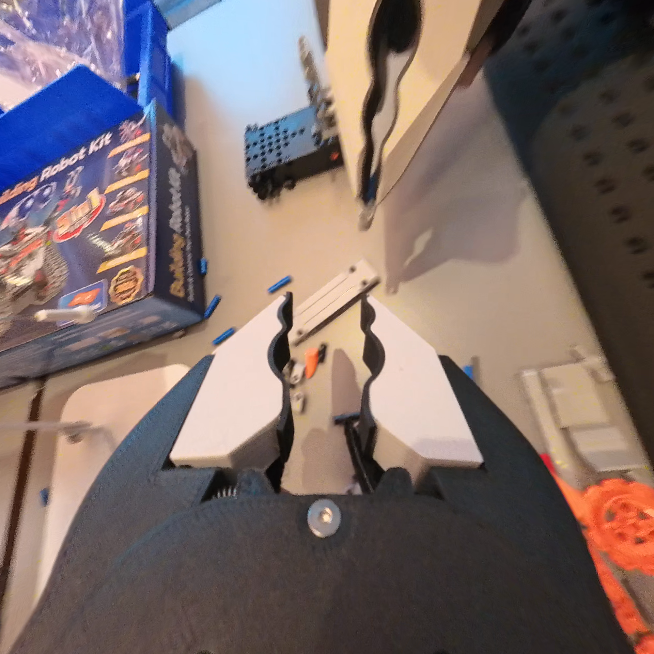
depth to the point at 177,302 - 23 centimeters
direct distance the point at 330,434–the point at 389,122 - 28 centimeters
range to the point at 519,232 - 20 centimeters
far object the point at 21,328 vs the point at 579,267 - The point at 21,328
